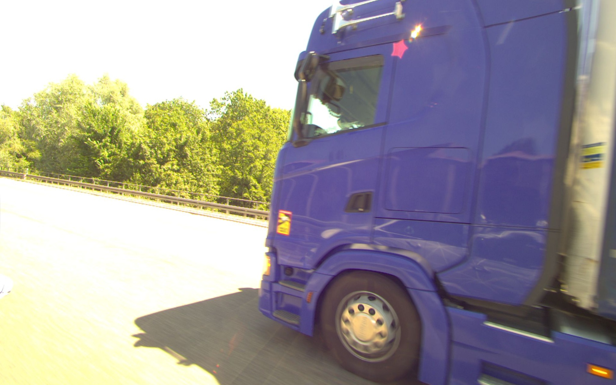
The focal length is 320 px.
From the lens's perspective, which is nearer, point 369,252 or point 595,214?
point 595,214

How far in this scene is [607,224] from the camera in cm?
204

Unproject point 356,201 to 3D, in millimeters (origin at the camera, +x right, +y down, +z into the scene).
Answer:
(444, 3, 2981)

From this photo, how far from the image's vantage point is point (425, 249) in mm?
2589

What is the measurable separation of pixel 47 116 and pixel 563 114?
174ft

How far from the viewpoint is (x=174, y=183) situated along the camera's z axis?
94.7ft

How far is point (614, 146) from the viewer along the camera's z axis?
2039mm

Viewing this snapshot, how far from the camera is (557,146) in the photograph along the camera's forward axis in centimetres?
220

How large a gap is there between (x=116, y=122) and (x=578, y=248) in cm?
4058

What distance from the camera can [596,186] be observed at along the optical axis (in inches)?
81.8

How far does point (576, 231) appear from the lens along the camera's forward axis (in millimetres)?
2129

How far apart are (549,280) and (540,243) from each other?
0.25 m

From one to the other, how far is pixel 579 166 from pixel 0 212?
47.6 ft

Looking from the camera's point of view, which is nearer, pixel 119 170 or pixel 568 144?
pixel 568 144

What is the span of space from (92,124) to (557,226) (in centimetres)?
4078

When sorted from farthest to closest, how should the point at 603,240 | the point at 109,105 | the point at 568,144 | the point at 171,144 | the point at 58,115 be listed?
1. the point at 109,105
2. the point at 58,115
3. the point at 171,144
4. the point at 568,144
5. the point at 603,240

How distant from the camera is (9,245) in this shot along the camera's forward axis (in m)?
6.02

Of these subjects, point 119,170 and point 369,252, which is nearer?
point 369,252

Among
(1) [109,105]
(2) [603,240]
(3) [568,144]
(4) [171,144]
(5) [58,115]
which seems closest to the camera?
(2) [603,240]

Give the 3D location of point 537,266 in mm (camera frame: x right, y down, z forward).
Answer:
(1585, 436, 2201)

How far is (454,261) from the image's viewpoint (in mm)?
2468

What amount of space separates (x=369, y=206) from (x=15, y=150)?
231ft

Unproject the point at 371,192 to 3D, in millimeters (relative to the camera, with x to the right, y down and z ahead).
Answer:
(569, -81, 2912)
